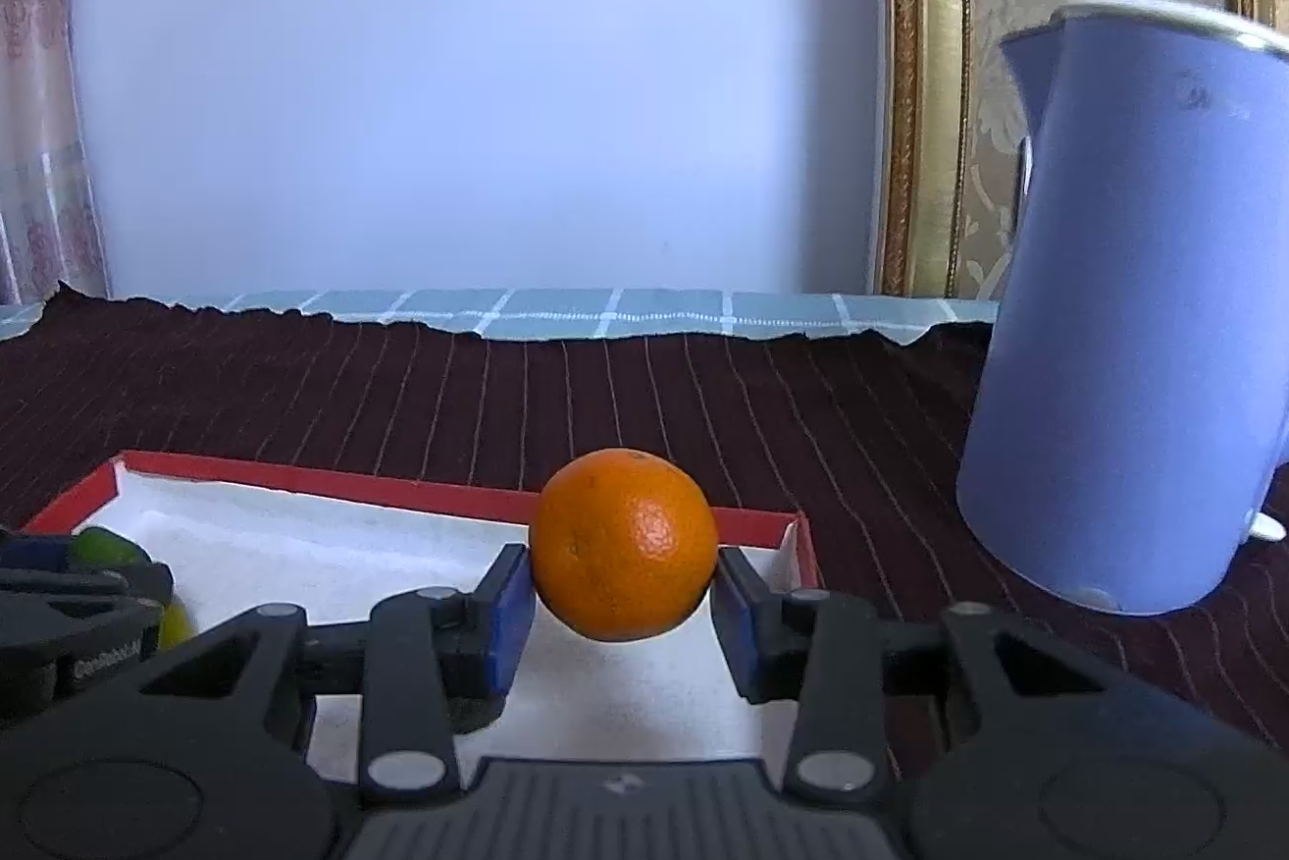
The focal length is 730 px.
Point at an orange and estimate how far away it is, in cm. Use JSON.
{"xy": [622, 532], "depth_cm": 12.6}
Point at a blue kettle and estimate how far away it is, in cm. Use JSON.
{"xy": [1139, 408], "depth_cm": 21.4}
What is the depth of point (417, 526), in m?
0.28
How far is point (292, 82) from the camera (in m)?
0.82
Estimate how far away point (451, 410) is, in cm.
40.2
